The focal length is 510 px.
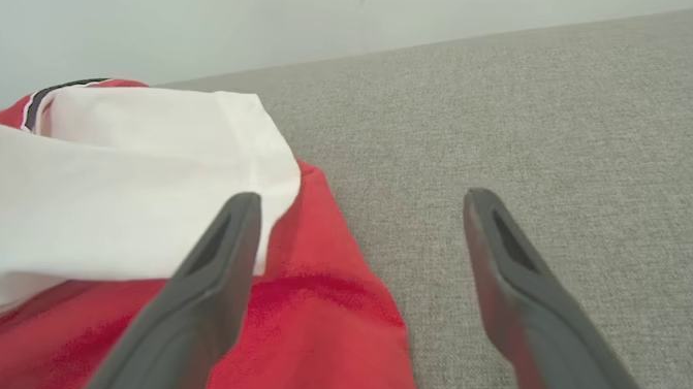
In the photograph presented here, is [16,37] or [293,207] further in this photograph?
[16,37]

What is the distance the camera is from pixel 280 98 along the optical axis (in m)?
0.337

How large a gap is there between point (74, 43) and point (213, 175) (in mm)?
520

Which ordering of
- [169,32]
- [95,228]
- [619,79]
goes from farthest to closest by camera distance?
[169,32]
[619,79]
[95,228]

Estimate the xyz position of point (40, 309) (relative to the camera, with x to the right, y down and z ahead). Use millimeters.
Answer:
(-103, 39, 176)

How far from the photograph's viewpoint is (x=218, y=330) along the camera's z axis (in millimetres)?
87

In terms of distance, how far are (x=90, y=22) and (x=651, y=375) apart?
2.079ft

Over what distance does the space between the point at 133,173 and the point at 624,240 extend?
18.1 centimetres

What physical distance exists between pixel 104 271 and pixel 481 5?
1.465 ft

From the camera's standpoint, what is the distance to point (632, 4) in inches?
18.25

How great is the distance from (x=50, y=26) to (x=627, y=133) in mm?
624

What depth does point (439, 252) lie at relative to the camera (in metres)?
0.193

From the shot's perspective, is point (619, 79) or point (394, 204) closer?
point (394, 204)

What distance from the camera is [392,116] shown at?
0.921 feet

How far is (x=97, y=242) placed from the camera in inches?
6.58

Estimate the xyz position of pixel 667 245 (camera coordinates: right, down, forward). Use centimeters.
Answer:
(11.3, 1.8, 16.9)

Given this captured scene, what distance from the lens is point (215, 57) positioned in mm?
583

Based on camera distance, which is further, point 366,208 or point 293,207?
point 366,208

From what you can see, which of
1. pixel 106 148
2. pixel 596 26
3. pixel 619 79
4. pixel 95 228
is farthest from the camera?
pixel 596 26

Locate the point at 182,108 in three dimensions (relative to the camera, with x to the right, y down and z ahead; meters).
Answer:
(-0.072, -0.038, 0.227)

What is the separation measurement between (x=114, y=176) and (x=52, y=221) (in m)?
0.026

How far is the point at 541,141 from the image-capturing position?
0.755ft

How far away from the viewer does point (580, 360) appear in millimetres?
69
